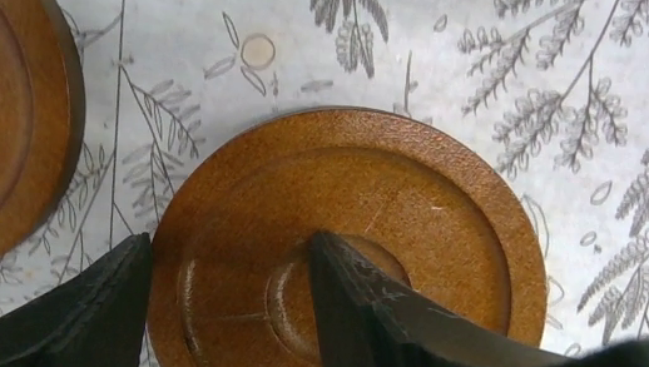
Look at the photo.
Relative to the camera, pixel column 632, row 256 sits at a depth of 6.4in.
The depth of pixel column 400, row 36 is 5.8in.
From pixel column 160, row 201 to pixel column 632, row 256 it is 5.3in.
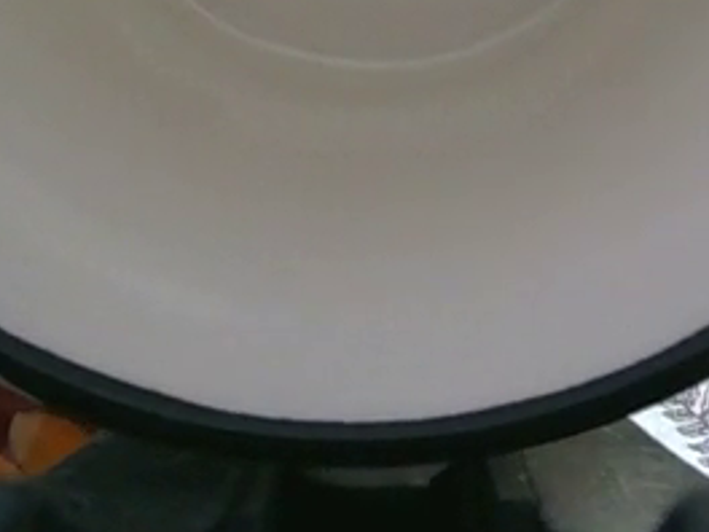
Relative to the camera, pixel column 25, row 261 sits at a depth of 3.5in.
The depth of pixel column 28, row 369 is 3.3in.
From pixel column 28, row 369 to pixel column 412, row 425 it is 1.1in.
